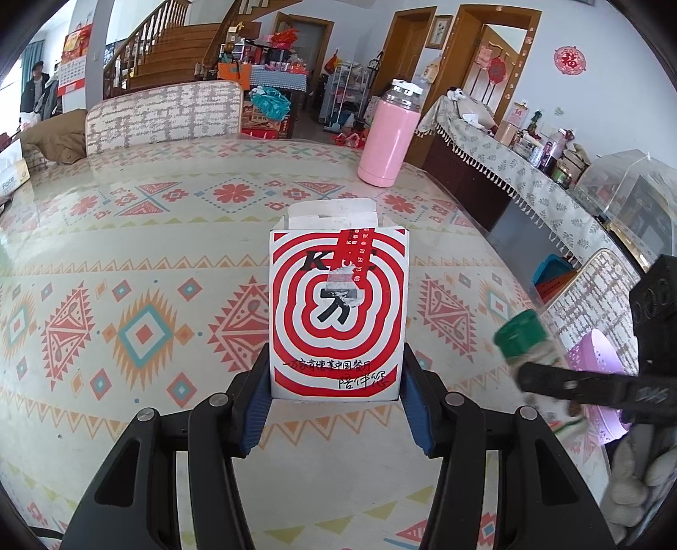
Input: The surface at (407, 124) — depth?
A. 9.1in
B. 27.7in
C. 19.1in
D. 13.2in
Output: D. 13.2in
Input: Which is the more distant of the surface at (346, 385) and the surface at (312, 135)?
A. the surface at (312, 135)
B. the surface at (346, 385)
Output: A. the surface at (312, 135)
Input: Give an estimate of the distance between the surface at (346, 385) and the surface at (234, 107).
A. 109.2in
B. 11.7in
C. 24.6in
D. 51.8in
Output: C. 24.6in
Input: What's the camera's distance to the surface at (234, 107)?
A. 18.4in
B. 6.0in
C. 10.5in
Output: A. 18.4in
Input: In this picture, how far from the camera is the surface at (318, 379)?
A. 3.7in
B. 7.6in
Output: A. 3.7in
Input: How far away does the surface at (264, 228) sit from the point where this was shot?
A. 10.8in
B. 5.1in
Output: A. 10.8in
